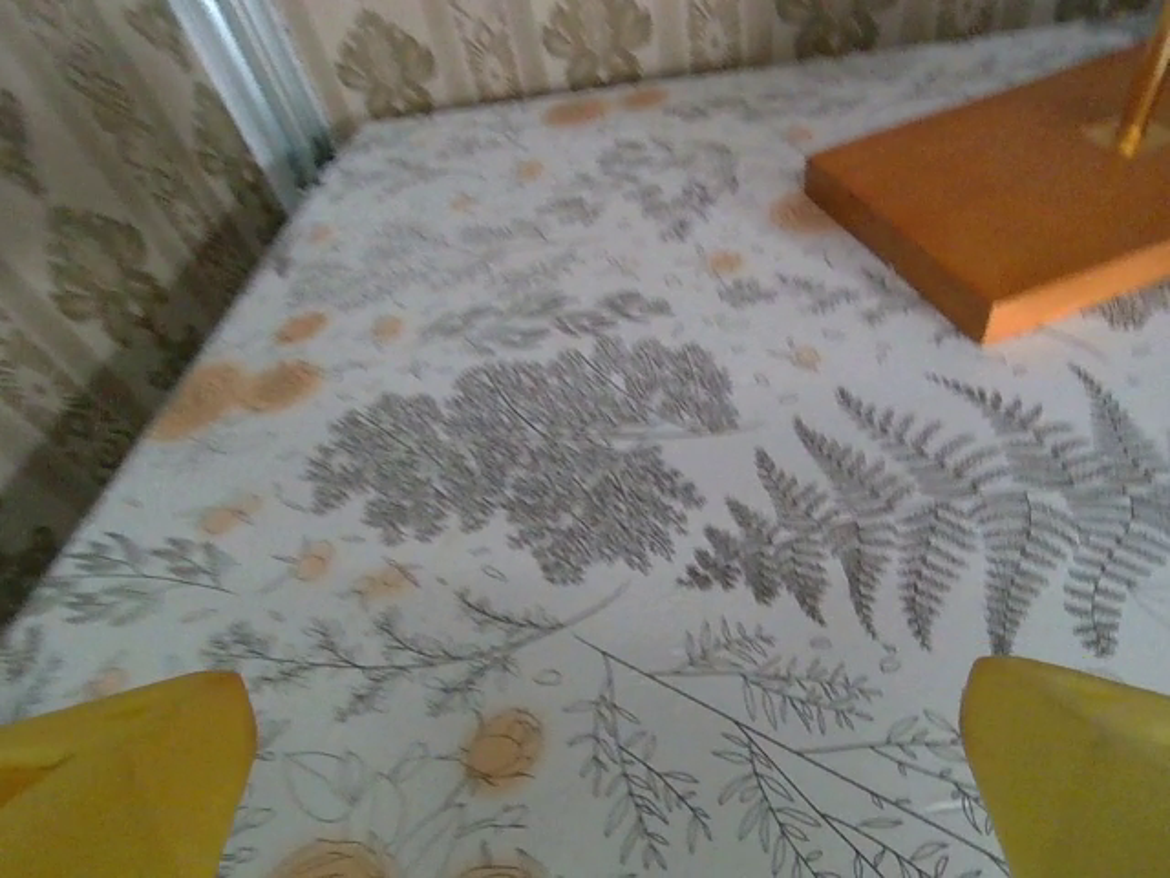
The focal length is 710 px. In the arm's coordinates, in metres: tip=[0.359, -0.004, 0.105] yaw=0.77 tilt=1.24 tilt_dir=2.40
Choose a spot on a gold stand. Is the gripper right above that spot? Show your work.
Gold stand: at (1017, 202)
Where the gripper would land: (672, 874)
Offset right in the image ≈ 0.145 m
Offset up in the image ≈ 0.203 m
Image right, in the arm's axes = (cos(yaw), sin(yaw)) = (cos(0.77), sin(0.77)) = (0.718, 0.696)
Image up, in the arm's axes = (-sin(yaw), cos(yaw)) = (-0.696, 0.718)
Move = offset right × image right + offset up × image up = 0.145 × (0.718, 0.696) + 0.203 × (-0.696, 0.718) = (-0.037, 0.247) m
Target = tip + move = (0.359, -0.004) + (-0.037, 0.247) = (0.322, 0.243) m
Length of the move = √((-0.037)² + 0.247²) = 0.250 m
Lined up (within 0.02 m)? 0.250 ≥ 0.02, so no
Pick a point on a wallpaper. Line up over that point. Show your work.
Wallpaper: at (139, 214)
Where the gripper would land: (672, 874)
Offset right in the image ≈ -0.261 m
Offset up in the image ≈ 0.314 m
Image right, in the arm's axes = (cos(yaw), sin(yaw)) = (cos(0.77), sin(0.77)) = (0.718, 0.696)
Image up, in the arm's axes = (-sin(yaw), cos(yaw)) = (-0.696, 0.718)
Move = offset right × image right + offset up × image up = -0.261 × (0.718, 0.696) + 0.314 × (-0.696, 0.718) = (-0.406, 0.044) m
Target = tip + move = (0.359, -0.004) + (-0.406, 0.044) = (-0.047, 0.040) m
Length of the move = √((-0.406)² + 0.044²) = 0.408 m
Lined up before the move (within 0.02 m)? 0.408 ≥ 0.02, so no
